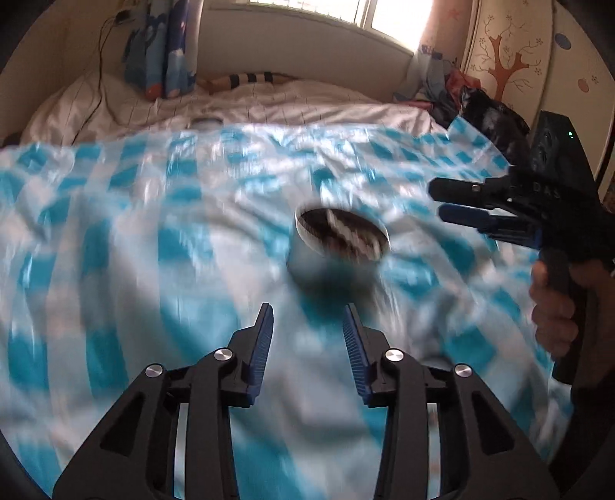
Depth ordering question: the spot at (x=112, y=235) in front of the spot at (x=202, y=198) relative to the camera? (Y/N)
=> Y
Between the spot at (x=202, y=198) and the spot at (x=314, y=158), how far is it, in mm?
=> 237
how far is the spot at (x=263, y=69) from the spot at (x=324, y=285) in real life
Measure in mm.
=> 1005
Could you estimate how far the spot at (x=191, y=226) is from the camera, in mm?
=> 229
What is the direct line distance between the spot at (x=191, y=226) and the spot at (x=112, y=235), in mm?
=> 88
Figure out the depth difference between the spot at (x=314, y=158) and the closer spot at (x=117, y=297)
Measure in mm.
=> 287
Distance of the spot at (x=324, y=285) from camera < 300 mm? (Y/N)
=> Y
